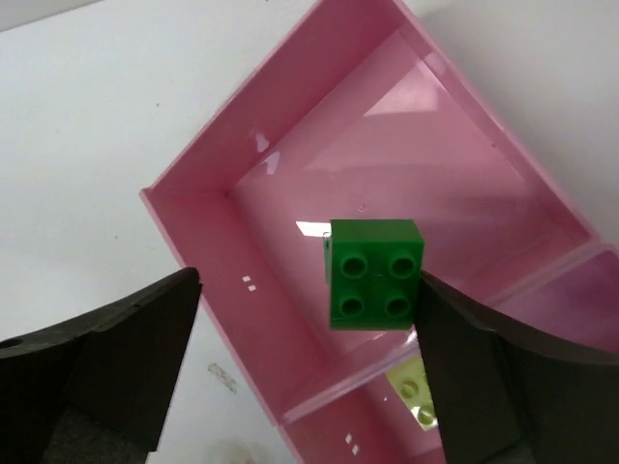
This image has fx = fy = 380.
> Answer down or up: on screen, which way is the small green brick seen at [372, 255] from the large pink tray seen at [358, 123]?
Down.
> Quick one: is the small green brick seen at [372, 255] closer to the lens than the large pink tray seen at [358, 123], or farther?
Closer.
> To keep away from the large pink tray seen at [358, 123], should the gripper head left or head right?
Left.
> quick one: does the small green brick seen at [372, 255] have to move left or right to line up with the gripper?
Left.
